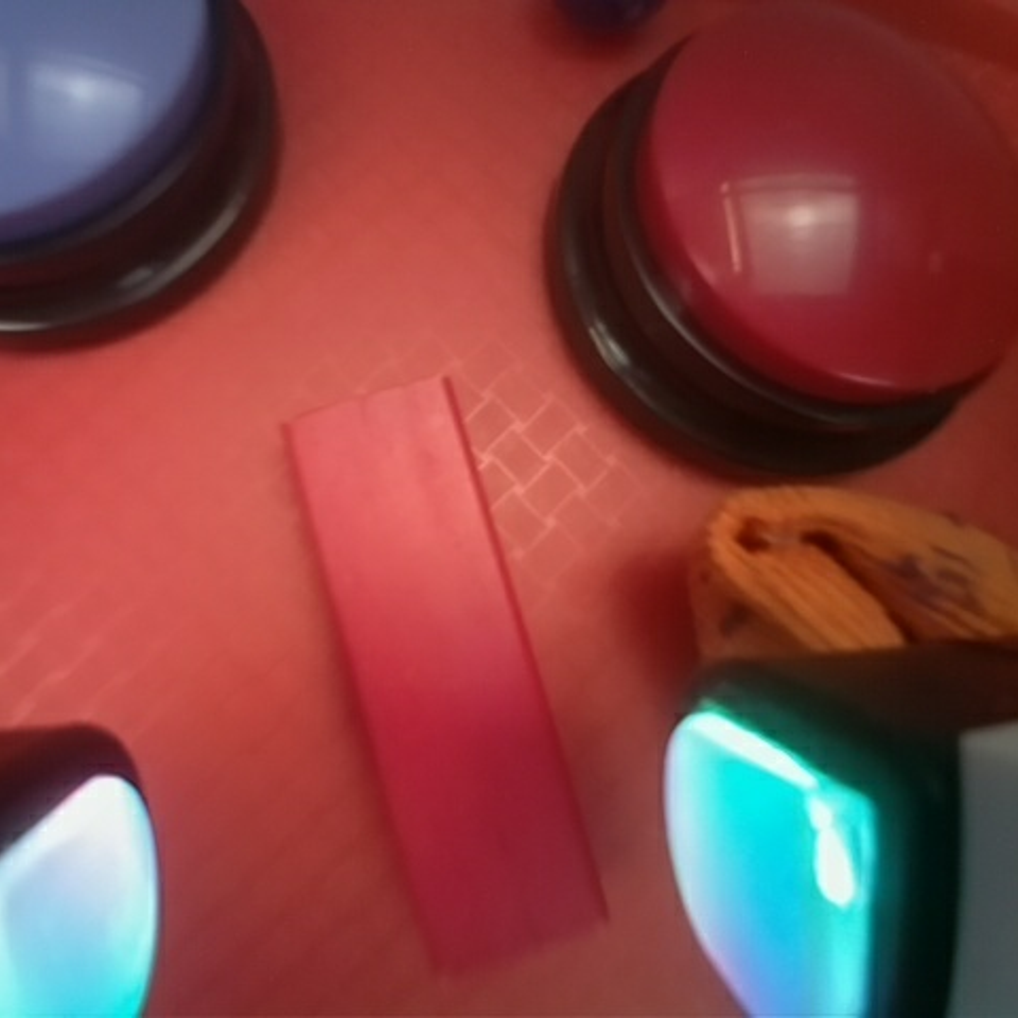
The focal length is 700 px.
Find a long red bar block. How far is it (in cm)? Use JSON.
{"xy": [440, 671], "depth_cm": 11.1}
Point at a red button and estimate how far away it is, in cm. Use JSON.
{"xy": [815, 215], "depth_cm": 10.4}
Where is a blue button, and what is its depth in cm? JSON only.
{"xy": [11, 130], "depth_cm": 10.0}
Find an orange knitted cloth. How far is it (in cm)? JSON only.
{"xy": [879, 573], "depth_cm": 8.9}
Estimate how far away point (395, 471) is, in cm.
11.5
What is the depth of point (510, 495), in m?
0.130
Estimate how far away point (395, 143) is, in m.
0.139
